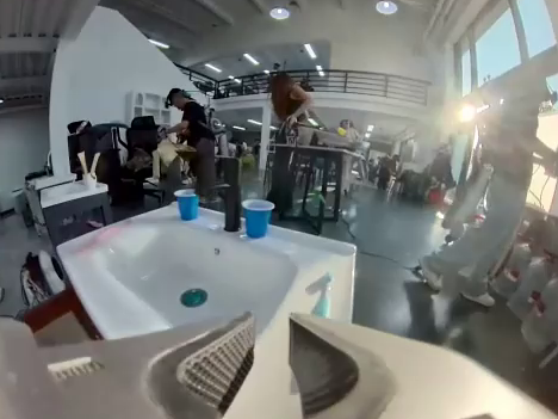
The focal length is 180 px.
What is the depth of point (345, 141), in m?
1.200
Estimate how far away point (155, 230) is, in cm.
41.4
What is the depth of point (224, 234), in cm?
43.5
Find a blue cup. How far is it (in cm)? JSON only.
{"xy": [185, 196], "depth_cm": 45.7}
